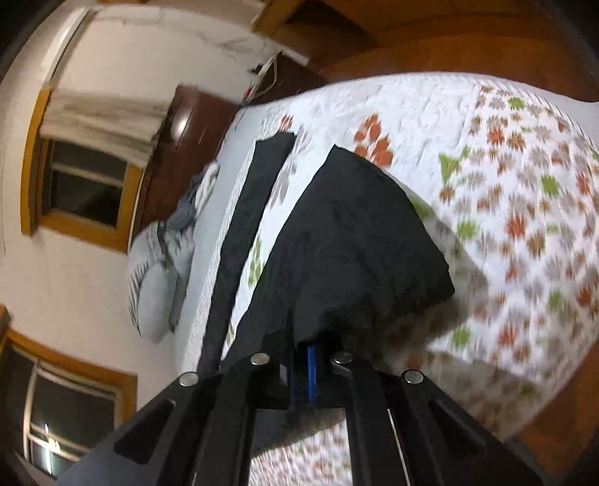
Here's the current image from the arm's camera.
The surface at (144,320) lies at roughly 1300 millimetres from the camera.
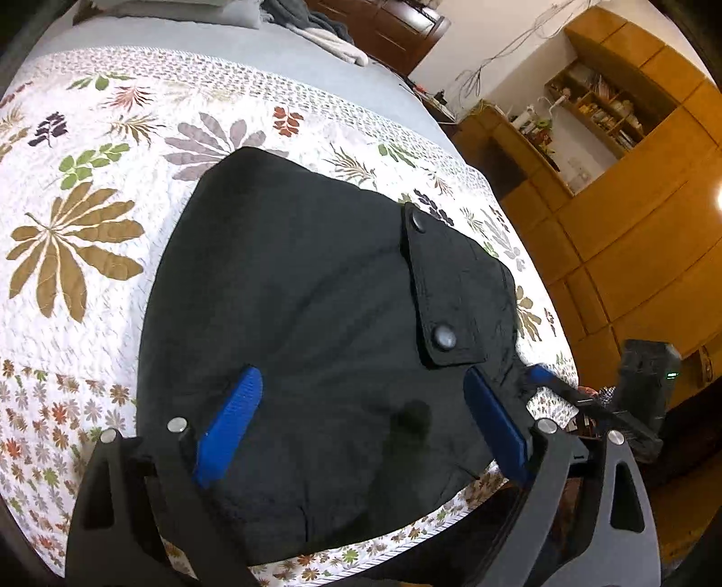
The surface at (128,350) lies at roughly 122 millimetres from the camera.
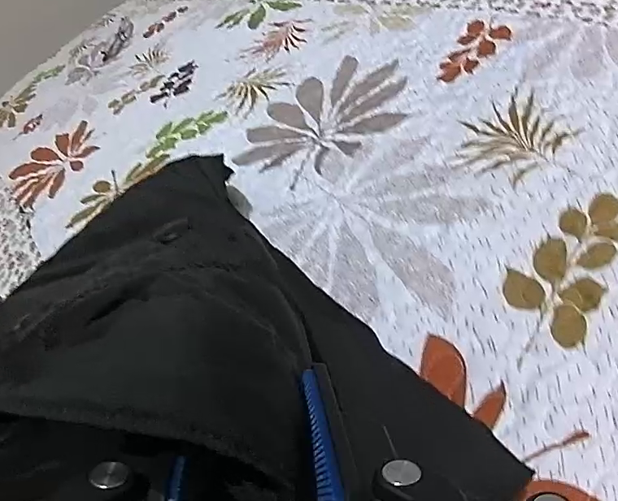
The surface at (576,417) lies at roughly 191 millimetres from the camera.
